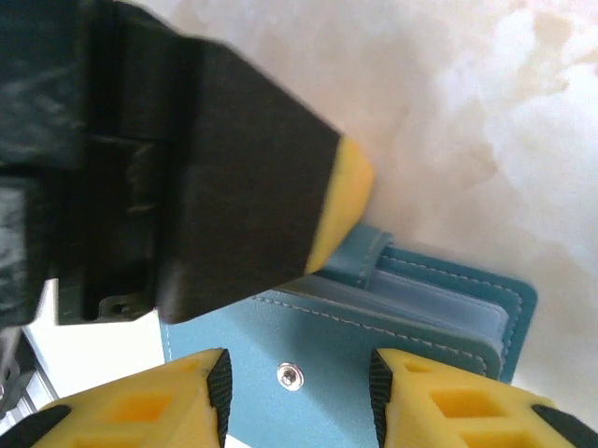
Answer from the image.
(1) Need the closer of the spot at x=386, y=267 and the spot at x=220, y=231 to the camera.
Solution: The spot at x=220, y=231.
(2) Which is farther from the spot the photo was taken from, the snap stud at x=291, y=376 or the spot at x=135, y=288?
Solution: The snap stud at x=291, y=376.
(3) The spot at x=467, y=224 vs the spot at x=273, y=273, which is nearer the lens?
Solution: The spot at x=273, y=273.
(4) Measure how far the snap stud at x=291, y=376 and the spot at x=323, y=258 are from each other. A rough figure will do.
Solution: 0.03 m.
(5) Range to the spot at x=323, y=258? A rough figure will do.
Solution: 0.10 m.
